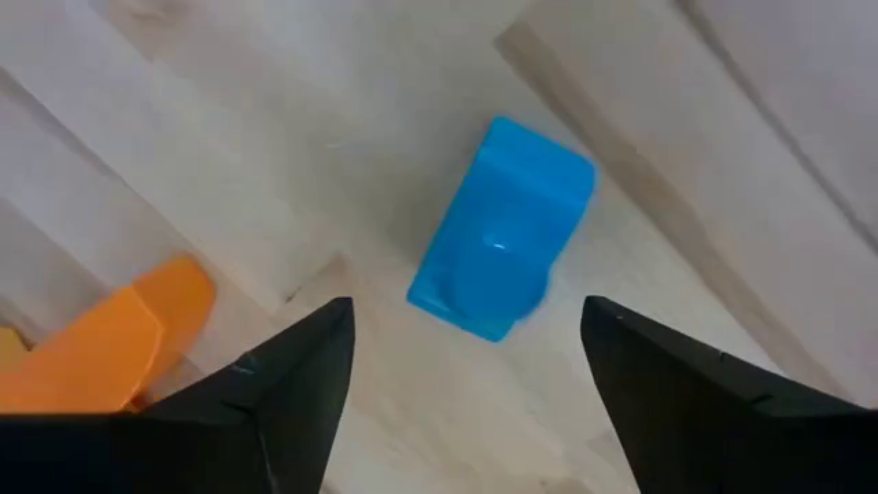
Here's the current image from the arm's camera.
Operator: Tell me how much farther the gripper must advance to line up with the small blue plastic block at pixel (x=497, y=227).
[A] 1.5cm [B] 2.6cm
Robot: A
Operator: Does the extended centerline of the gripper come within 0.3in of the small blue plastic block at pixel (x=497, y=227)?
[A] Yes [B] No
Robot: B
